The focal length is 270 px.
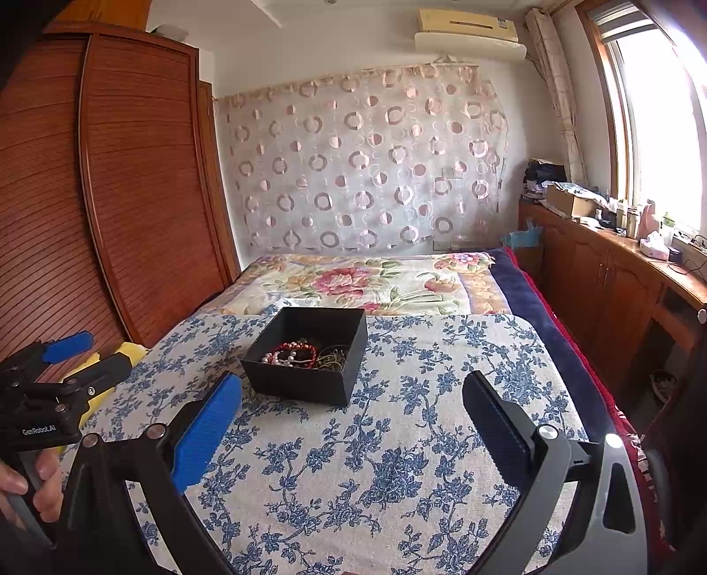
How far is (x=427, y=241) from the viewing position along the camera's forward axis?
2.129m

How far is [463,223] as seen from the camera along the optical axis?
78.02 inches

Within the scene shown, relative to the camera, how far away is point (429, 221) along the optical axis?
6.728 feet

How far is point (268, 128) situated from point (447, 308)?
197.6 centimetres

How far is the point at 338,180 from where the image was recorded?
2005 mm

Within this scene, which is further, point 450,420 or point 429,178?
point 429,178

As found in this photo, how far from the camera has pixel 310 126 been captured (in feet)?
5.961

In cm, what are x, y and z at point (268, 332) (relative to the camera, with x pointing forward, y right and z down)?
(36.1, -11.5, 4.7)

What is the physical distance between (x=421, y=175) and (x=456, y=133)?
1.478 feet

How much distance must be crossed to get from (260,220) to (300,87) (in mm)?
1209

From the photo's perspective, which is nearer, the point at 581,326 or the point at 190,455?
the point at 190,455

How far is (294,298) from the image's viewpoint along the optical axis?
3.729 feet

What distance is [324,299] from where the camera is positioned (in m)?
1.162

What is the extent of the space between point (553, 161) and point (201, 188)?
244.6 cm

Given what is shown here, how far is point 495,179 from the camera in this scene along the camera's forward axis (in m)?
1.771

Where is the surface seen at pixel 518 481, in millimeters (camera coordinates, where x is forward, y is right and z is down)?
(54, 48, 53)

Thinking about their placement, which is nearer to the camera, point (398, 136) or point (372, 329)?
point (372, 329)
